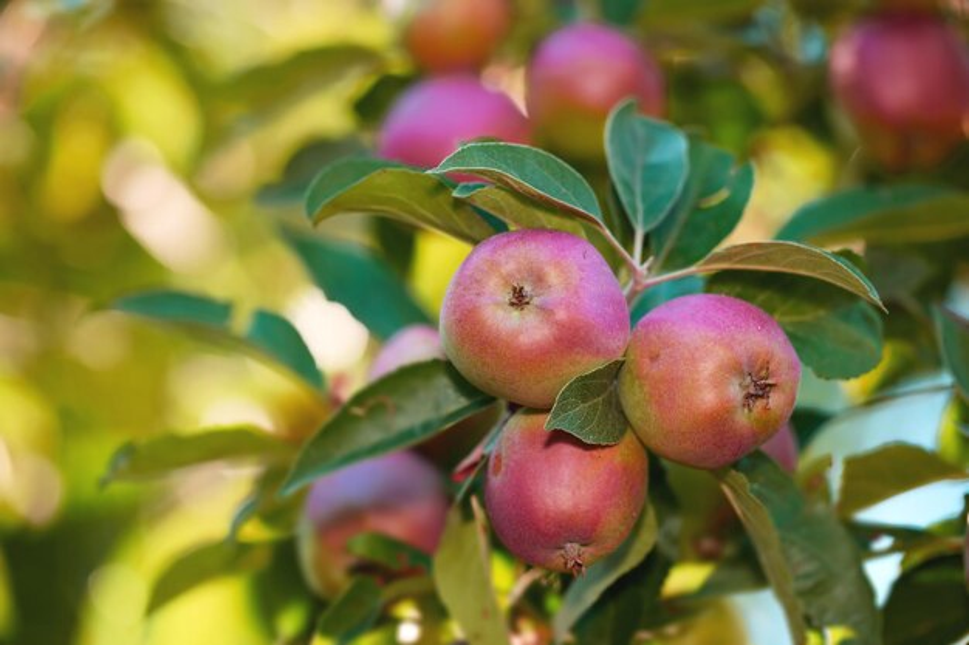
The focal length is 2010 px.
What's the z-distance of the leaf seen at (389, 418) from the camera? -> 26.9 in
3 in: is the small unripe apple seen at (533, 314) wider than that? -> no
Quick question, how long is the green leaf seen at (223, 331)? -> 3.4 in
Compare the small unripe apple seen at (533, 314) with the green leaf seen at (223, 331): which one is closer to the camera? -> the small unripe apple
